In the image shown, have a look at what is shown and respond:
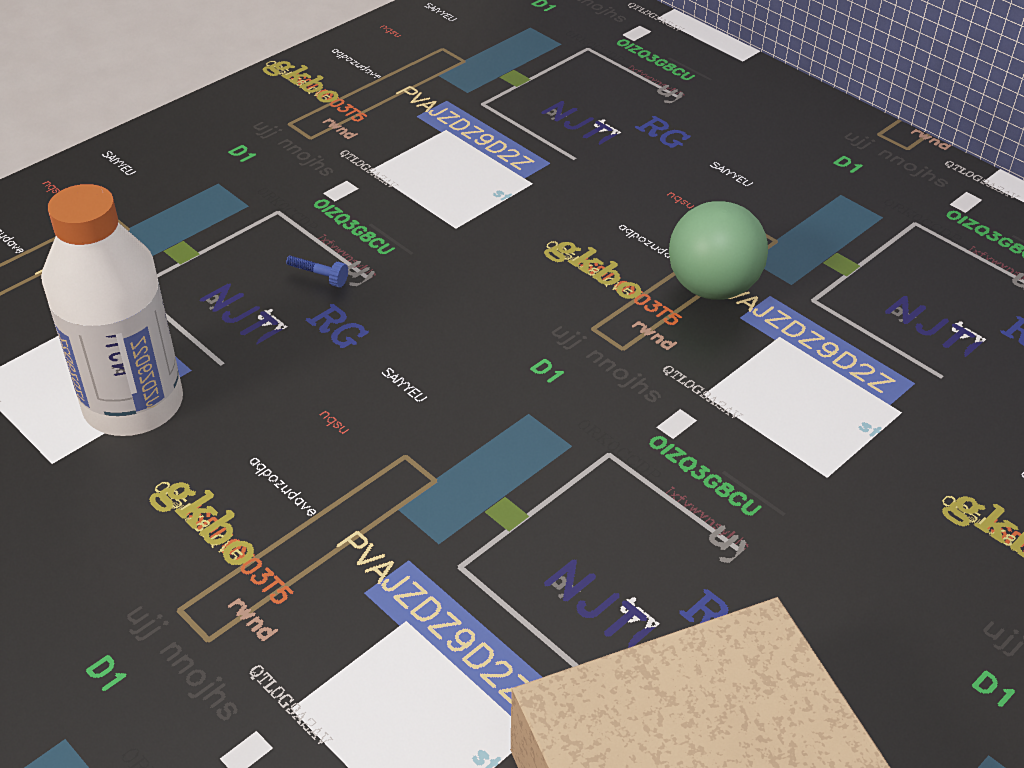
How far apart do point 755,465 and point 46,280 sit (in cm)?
36.7

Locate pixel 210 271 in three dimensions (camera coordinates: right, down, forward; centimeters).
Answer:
(-18.0, -6.7, 80.8)

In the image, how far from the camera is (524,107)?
3.070 feet

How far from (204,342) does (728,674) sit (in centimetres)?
36.5

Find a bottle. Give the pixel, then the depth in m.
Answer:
[109,316], 0.655 m

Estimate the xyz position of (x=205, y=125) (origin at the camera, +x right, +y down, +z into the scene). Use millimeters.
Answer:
(-207, -175, 915)

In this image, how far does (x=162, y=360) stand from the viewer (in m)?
0.696

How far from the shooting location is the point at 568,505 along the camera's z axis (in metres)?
0.683

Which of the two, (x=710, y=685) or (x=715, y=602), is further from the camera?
(x=715, y=602)

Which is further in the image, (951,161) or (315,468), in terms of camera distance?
(951,161)

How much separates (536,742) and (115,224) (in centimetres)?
31.5

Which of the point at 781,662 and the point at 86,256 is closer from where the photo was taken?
the point at 781,662

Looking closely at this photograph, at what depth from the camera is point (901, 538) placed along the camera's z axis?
671 mm

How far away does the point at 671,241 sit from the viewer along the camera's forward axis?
779 mm

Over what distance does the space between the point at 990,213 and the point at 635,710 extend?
470mm

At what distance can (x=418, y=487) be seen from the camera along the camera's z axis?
69.0 cm

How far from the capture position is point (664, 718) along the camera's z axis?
1.771ft

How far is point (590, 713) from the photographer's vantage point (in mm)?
541
